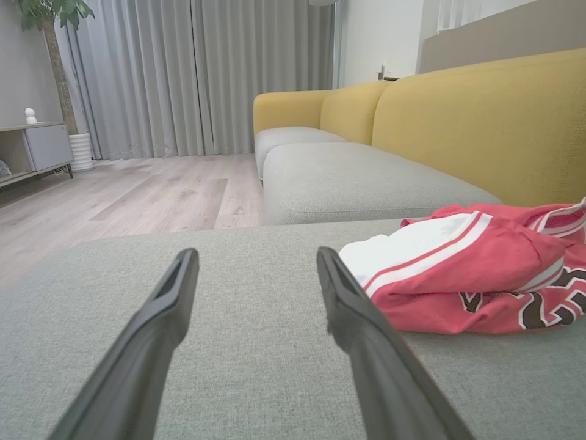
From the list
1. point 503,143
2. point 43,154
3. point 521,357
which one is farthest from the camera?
point 43,154

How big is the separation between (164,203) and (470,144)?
1.614 metres

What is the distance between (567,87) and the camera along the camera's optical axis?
0.702 metres

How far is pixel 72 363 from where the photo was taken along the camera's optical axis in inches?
8.43

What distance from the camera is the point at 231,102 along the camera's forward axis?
3532 millimetres

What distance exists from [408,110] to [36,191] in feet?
8.663

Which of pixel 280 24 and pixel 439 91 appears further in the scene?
pixel 280 24

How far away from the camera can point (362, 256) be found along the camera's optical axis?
293 millimetres

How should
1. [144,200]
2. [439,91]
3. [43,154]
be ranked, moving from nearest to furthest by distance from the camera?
[439,91] → [144,200] → [43,154]

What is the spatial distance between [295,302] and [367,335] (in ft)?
0.741

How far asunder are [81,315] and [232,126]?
360.8 centimetres

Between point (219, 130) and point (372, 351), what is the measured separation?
12.549ft

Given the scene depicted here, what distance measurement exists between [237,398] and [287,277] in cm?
15.0

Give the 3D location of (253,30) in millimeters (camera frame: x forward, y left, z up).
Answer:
(3324, 444, 2100)

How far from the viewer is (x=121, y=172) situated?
9.049ft

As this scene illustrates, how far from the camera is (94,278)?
33.3 cm

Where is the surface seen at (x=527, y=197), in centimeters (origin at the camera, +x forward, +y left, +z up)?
(78.9, -57.2, 5.4)

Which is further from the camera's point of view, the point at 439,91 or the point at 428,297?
the point at 439,91

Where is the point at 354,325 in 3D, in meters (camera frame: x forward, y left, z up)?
(0.076, -0.015, -0.027)

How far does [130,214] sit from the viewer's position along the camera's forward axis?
1641mm

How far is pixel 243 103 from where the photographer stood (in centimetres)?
355.5

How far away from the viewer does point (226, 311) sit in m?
0.276
